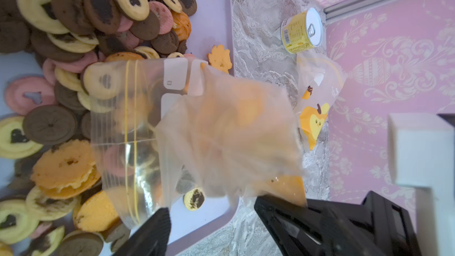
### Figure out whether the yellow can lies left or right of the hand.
right

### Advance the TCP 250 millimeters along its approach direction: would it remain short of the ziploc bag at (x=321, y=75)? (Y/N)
Y

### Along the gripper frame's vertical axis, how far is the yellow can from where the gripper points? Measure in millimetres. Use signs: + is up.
59

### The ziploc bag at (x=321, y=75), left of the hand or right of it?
right

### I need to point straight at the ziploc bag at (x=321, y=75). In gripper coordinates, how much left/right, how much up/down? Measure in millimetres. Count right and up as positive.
[168, -35]

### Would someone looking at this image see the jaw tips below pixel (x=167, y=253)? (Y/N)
N

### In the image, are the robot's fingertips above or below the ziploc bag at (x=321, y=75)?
below

